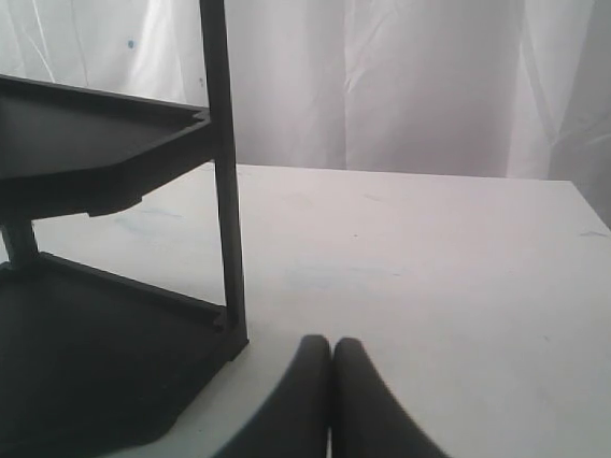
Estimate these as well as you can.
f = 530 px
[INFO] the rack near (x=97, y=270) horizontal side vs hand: Left
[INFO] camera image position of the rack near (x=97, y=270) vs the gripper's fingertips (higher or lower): Higher
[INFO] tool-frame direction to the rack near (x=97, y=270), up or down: Down
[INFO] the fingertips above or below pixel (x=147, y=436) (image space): Above
